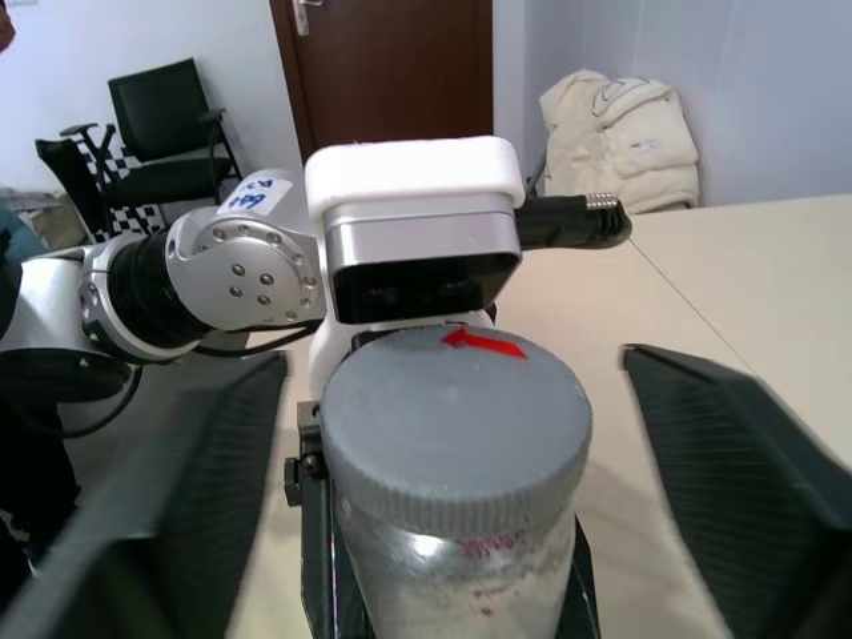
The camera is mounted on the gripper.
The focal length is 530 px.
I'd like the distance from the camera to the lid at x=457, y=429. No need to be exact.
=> 8 cm
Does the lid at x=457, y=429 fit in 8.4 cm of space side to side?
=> Yep
